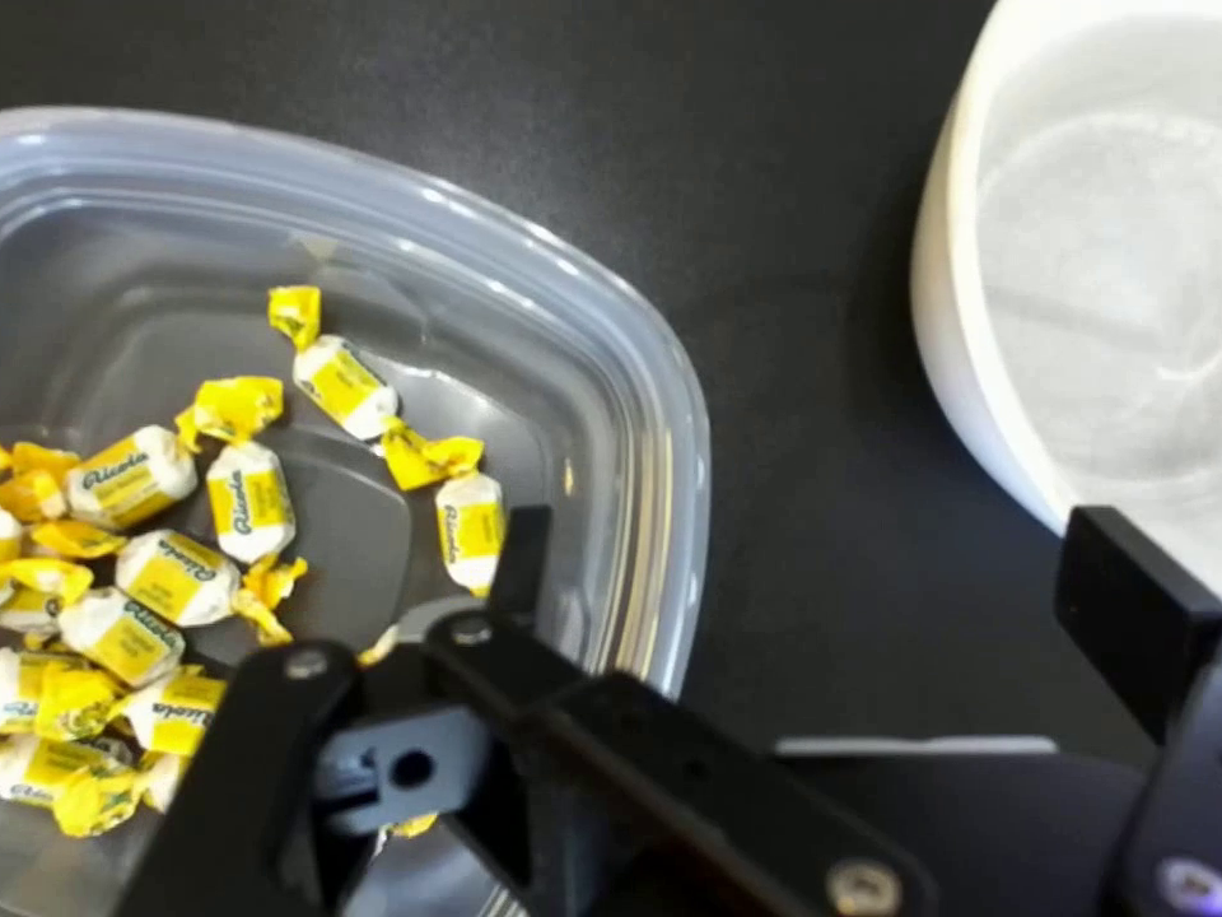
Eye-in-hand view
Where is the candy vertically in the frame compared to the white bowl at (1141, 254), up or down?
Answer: down
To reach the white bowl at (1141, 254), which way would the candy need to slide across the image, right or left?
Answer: right
